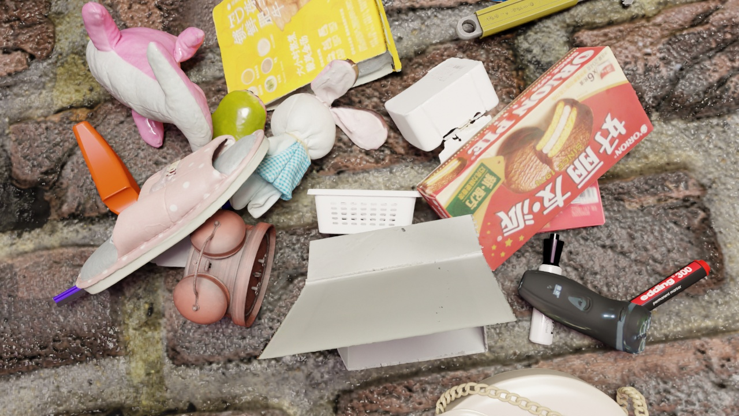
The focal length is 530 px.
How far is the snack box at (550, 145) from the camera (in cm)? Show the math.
Opposite edges: (439, 217), (617, 60)
True size ≈ 25.4 cm
Apparent size = √((617 - 439)² + (217 - 60)²) = 237 px
Depth = focal length × true size / apparent size = 530 × 25.4 / 237 = 56.8 cm
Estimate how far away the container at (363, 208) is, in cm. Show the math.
Opposite edges: (307, 194), (419, 194)
True size ≈ 13.1 cm
Apparent size = 419 - 307 = 112 px
Depth = focal length × true size / apparent size = 530 × 13.1 / 112 = 62.0 cm
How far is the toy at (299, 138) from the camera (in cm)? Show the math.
Opposite edges: (231, 204), (382, 117)
True size ≈ 20.6 cm
Apparent size = √((382 - 231)² + (204 - 117)²) = 174 px
Depth = focal length × true size / apparent size = 530 × 20.6 / 174 = 62.7 cm
